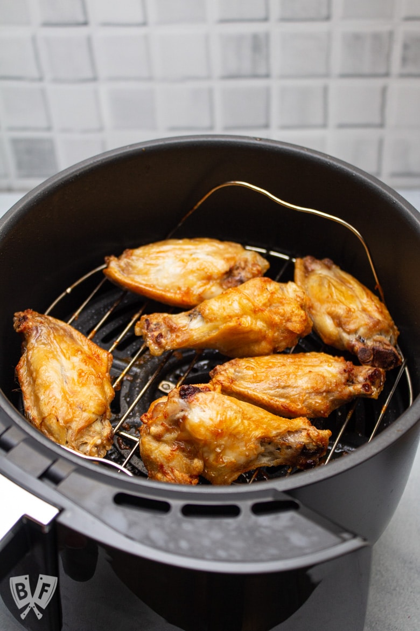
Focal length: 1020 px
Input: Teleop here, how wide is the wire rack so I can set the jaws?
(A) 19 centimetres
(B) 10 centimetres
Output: (A) 19 centimetres
